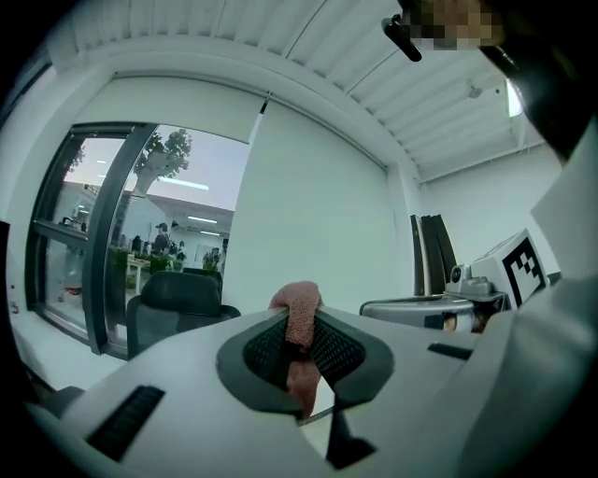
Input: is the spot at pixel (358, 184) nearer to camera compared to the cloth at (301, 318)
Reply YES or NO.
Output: NO
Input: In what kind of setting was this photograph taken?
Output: A white-walled indoor room resembling an office or workshop
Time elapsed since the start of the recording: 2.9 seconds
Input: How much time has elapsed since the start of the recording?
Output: The time elapsed since the start of the recording is 2.9 seconds.
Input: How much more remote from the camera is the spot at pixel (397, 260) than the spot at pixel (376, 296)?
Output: 0.29 m
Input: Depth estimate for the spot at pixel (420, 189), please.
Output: 2.04 m
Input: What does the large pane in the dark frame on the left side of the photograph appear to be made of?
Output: The pane appears to be made of glass.
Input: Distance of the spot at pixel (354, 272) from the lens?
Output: 1.10 m
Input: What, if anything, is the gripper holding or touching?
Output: The gripper is holding a pinkish, soft-looking piece of fabric between its dark fingers.
